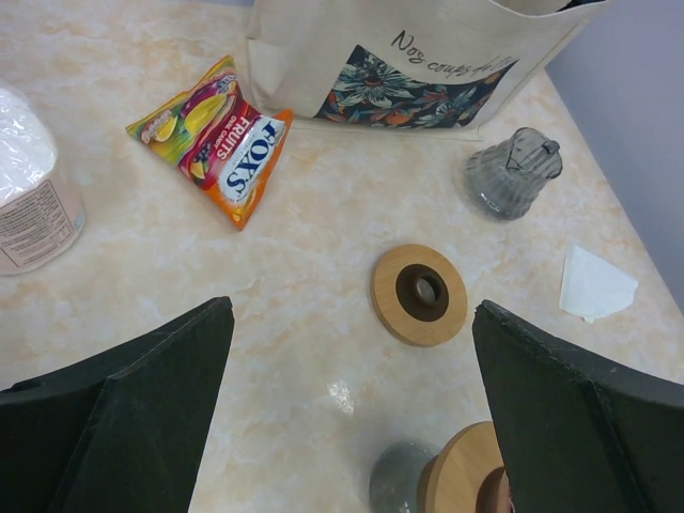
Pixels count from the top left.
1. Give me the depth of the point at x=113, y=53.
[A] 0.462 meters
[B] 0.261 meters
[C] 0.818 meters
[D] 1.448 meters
A
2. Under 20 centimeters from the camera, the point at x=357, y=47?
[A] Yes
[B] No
B
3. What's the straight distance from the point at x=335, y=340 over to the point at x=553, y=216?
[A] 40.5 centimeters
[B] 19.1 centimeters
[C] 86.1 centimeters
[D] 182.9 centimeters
A
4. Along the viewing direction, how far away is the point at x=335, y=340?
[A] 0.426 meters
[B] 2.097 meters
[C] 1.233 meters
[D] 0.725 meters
A
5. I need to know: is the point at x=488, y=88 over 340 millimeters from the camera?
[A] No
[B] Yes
B
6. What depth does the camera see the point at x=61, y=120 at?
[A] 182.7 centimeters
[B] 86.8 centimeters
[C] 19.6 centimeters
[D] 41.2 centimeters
D
